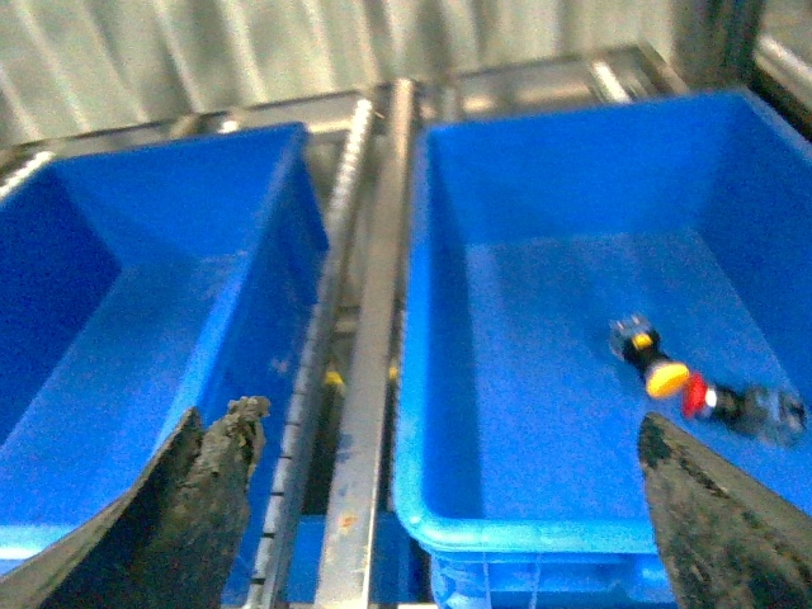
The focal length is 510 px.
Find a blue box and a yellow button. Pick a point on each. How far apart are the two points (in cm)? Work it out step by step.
Blue box: at (500, 501), depth: about 40.9 cm
Yellow button: at (666, 377), depth: about 43.7 cm
Offset across the image: about 17.9 cm
Depth offset = 43.7 - 40.9 = 2.8 cm
Distance = sqrt(offset across the image^2 + depth offset^2) = sqrt(17.9^2 + 2.8^2) = 18.1 cm
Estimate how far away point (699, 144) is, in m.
0.549
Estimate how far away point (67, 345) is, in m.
0.640
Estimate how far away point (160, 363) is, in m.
0.602
